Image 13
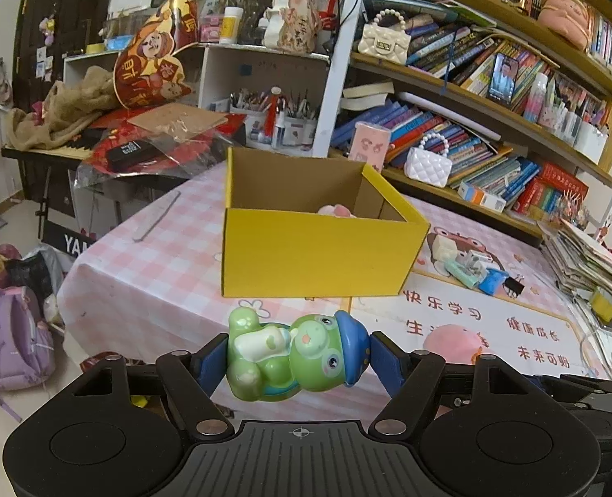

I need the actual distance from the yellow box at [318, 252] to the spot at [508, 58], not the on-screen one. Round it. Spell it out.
eighty centimetres
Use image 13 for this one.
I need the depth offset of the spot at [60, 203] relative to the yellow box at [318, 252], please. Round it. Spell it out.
one hundred fourteen centimetres
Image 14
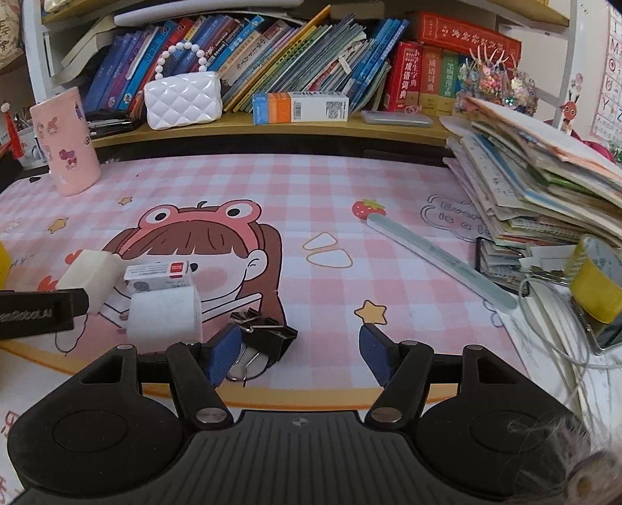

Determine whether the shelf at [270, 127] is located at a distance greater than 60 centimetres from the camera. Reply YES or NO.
NO
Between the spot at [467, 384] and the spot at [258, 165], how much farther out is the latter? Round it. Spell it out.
thirty-three centimetres
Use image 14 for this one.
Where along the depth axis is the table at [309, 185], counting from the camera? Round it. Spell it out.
thirty-six centimetres
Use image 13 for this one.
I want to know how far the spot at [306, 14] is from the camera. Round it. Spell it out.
sixty-one centimetres
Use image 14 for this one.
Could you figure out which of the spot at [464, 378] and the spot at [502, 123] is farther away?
the spot at [502, 123]
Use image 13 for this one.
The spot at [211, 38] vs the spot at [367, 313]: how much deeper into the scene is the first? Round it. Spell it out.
thirty-eight centimetres
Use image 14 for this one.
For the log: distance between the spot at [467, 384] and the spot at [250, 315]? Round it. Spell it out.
eighteen centimetres
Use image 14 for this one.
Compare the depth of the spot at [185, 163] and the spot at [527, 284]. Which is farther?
the spot at [185, 163]
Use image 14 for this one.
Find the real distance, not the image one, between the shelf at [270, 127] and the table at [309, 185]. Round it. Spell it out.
fourteen centimetres
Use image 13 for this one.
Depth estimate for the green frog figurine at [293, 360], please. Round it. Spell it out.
thirteen centimetres
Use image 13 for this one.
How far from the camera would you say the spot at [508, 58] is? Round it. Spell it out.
fifty-eight centimetres
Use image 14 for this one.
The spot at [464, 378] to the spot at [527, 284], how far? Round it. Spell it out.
twenty-five centimetres
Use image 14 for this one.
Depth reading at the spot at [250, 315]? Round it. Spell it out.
twenty-two centimetres
